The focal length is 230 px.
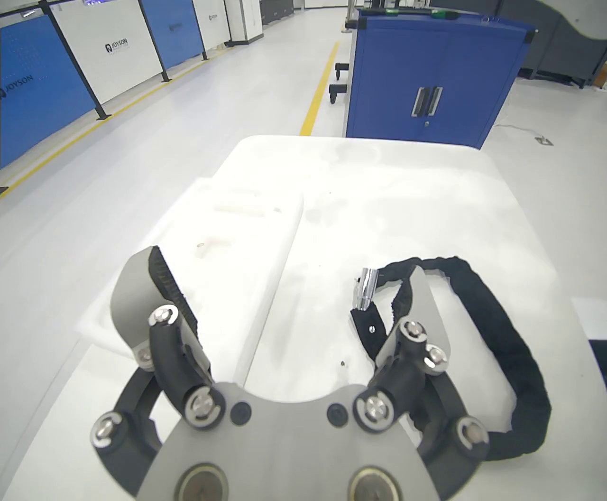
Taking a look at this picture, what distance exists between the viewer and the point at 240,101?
2.552 m

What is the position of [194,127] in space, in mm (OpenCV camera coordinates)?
(-937, -1240, 2174)

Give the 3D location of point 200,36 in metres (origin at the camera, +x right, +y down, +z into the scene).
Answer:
(-1.623, -3.933, 3.829)

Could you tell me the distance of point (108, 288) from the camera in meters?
0.268

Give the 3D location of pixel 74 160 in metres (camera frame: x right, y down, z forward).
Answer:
(-2.005, -0.873, 1.970)

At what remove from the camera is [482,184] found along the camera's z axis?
428mm

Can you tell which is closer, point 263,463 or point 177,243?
point 263,463

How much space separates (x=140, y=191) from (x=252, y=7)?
5634 mm

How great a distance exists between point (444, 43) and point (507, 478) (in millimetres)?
1174

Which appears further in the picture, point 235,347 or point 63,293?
point 63,293

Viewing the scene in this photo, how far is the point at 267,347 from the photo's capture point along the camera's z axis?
0.849 feet

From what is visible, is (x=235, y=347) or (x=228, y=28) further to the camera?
(x=228, y=28)

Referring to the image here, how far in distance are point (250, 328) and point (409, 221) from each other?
0.309 m

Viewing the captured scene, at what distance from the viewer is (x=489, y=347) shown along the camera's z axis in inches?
9.42

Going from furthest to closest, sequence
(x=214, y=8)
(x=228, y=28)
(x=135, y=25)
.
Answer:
(x=228, y=28)
(x=214, y=8)
(x=135, y=25)

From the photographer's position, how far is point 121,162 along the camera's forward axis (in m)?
1.837

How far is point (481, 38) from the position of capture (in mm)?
708

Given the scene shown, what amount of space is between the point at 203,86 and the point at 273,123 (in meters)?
1.780

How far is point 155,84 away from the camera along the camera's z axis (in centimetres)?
331.2

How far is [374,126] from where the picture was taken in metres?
1.007

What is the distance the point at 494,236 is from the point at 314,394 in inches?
14.27

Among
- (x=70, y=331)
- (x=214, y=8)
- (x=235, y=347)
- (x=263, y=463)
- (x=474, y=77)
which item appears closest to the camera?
(x=263, y=463)

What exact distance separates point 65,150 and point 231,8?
4.609m
